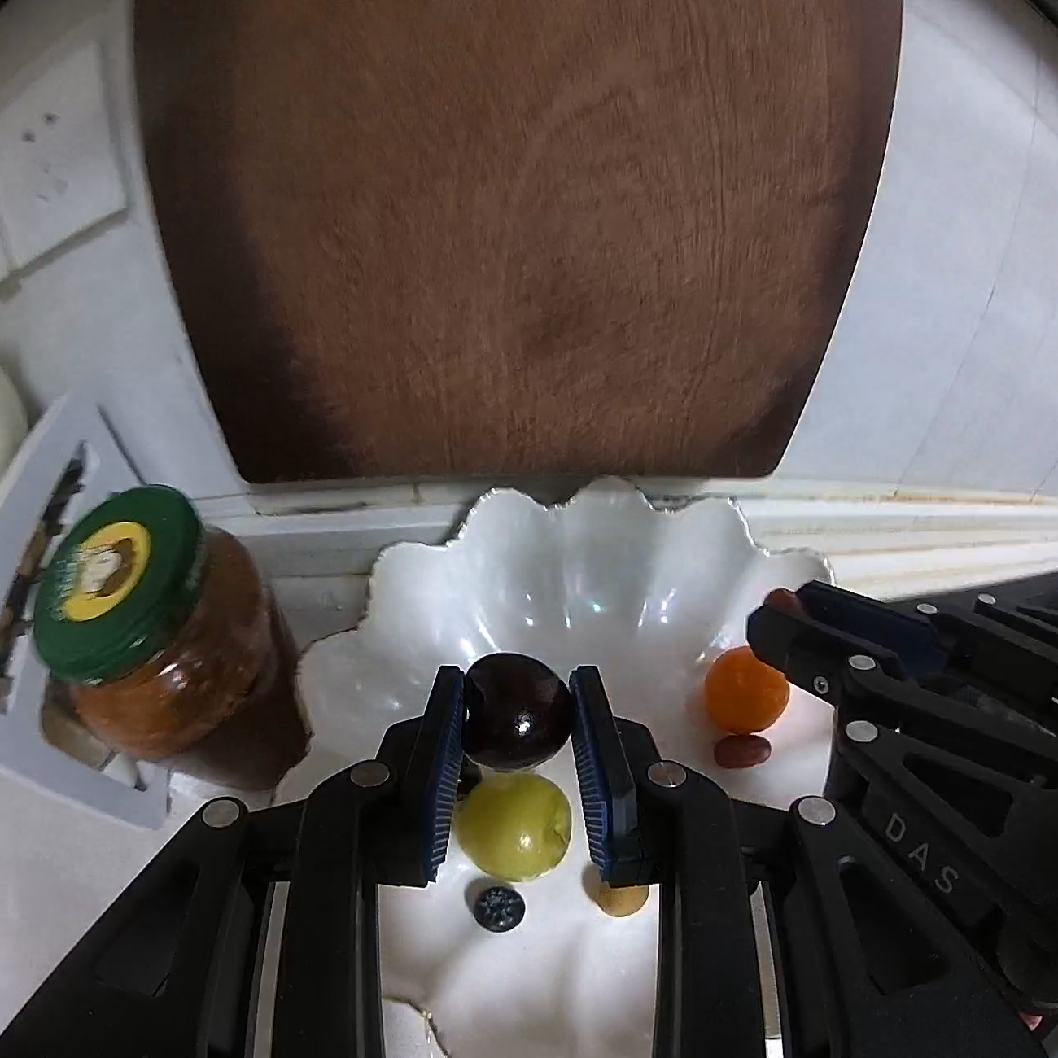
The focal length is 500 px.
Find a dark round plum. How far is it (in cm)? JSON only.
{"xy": [518, 714], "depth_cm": 10.9}
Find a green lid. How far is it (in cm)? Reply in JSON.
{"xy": [152, 627], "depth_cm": 12.3}
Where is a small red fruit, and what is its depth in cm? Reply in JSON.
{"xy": [742, 750], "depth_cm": 21.7}
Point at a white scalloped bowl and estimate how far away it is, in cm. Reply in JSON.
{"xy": [604, 561], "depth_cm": 27.0}
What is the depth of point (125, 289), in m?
0.152
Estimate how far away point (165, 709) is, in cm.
13.4
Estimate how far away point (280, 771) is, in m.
0.201
